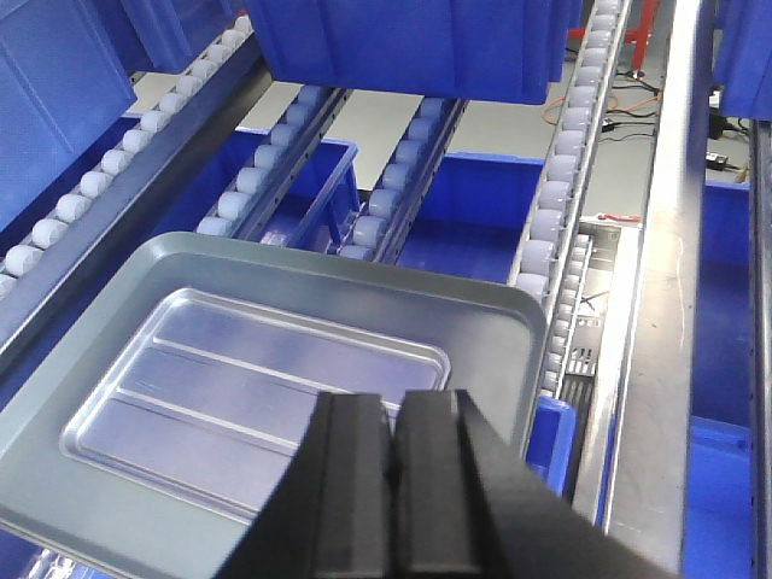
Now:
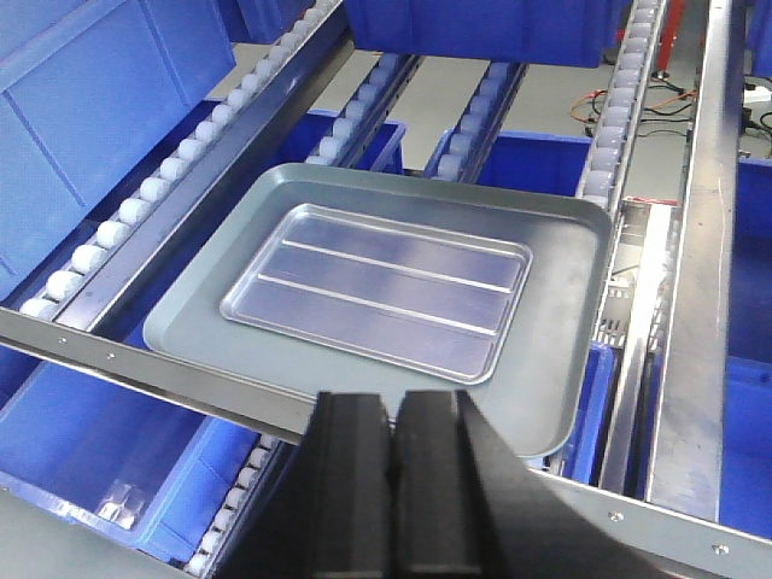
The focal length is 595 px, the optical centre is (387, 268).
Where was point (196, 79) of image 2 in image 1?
[83, 120]
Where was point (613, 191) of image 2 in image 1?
[553, 268]
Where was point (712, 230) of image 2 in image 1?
[666, 340]
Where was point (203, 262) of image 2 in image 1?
[53, 369]
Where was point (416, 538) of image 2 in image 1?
on the gripper
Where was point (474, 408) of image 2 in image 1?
on the gripper
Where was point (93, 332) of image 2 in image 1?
out of view
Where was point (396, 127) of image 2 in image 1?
[346, 147]
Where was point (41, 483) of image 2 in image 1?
out of view
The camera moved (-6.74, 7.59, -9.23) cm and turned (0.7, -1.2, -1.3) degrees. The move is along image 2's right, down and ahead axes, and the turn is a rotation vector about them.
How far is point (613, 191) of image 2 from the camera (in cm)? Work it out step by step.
Match in image 1: (553, 268)
Lens distortion: small
Corrected for the turn = (553, 268) rotated by (-0.7, 1.2, 1.3) degrees = (566, 279)
Disparity in y = 279 − 191 = 88 px
Pixels from centre = 279 − 268 = 11 px
Depth = (focal length × move down − pixels from centre × move ahead) ÷ disparity = (595 × 7.59 − 11 × (-9.23)) ÷ 88 = (4516.05 − (-101.53)) ÷ 88 = 4617.58 ÷ 88 = 52.5 cm
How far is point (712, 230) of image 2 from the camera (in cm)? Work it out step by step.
Match in image 1: (666, 340)
Lens distortion: small
Corrected for the turn = (666, 340) rotated by (-0.7, 1.2, 1.3) degrees = (680, 355)
Disparity in y = 355 − 230 = 125 px
Pixels from centre = 355 − 268 = 87 px
Depth = (focal length × move down − pixels from centre × move ahead) ÷ disparity = (595 × 7.59 − 87 × (-9.23)) ÷ 125 = (4516.05 − (-803.01)) ÷ 125 = 5319.06 ÷ 125 = 42.6 cm
